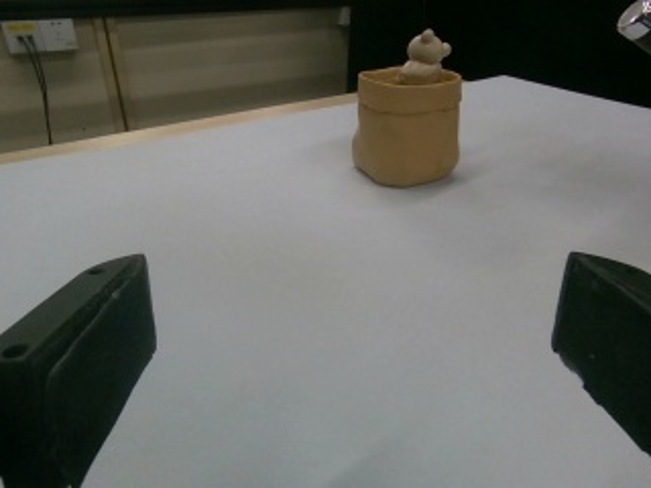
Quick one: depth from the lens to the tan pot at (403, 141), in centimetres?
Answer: About 32.2 cm
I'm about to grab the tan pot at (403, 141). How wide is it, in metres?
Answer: About 0.074 m
